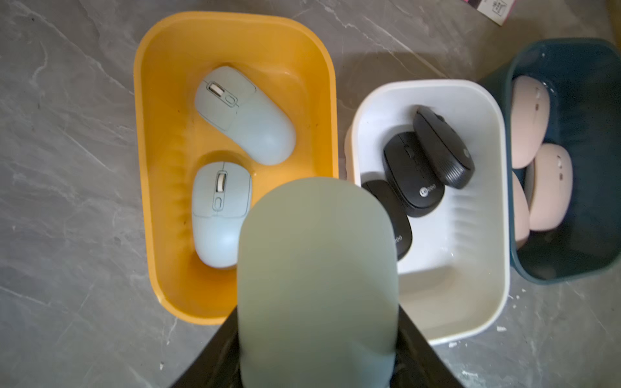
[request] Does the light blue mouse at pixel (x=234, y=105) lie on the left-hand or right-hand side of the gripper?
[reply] left
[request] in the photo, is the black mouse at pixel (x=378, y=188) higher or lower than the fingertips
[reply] higher
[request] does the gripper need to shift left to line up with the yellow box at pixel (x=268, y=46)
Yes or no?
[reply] yes
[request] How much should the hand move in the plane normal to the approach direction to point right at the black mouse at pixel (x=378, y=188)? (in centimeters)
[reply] right: 7.5cm and down: 2.3cm
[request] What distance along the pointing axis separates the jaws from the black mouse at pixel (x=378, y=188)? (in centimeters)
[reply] 15.8cm
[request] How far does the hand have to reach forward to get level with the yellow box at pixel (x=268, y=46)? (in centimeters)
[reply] 18.5cm
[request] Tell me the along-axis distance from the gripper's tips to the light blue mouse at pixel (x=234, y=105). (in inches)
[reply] 6.3in
